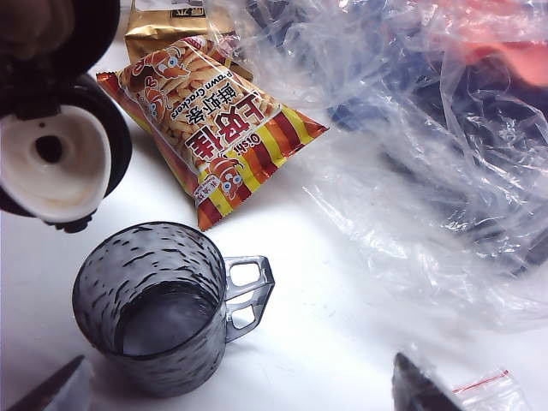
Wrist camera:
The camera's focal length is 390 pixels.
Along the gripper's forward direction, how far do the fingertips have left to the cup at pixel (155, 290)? Around 13.8 cm.
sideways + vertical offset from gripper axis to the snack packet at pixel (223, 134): Left 4.3 cm, then down 4.0 cm.
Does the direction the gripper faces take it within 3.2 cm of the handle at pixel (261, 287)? No.
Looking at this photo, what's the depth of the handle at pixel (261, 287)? Around 22.4 cm.
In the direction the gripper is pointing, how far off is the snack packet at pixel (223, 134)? Around 24.8 cm.
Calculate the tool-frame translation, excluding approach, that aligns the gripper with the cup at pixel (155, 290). Left 8.1 cm, then down 11.4 cm.
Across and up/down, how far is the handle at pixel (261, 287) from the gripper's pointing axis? Left 0.3 cm, then down 7.6 cm.
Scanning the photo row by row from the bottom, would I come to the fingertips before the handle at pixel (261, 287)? Yes.
